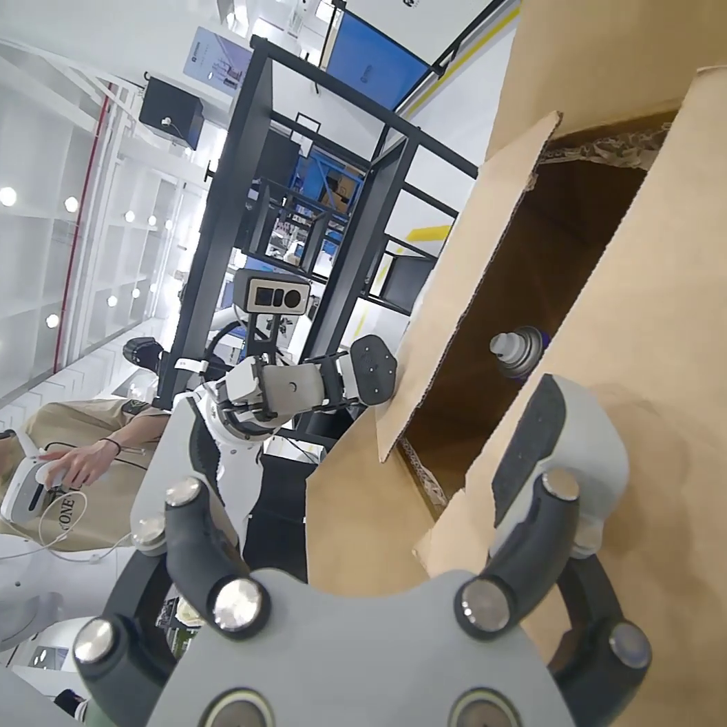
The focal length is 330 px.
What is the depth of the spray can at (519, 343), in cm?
24.9
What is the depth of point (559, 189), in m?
0.235
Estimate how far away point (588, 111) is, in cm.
16.6
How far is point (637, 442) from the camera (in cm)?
10.8
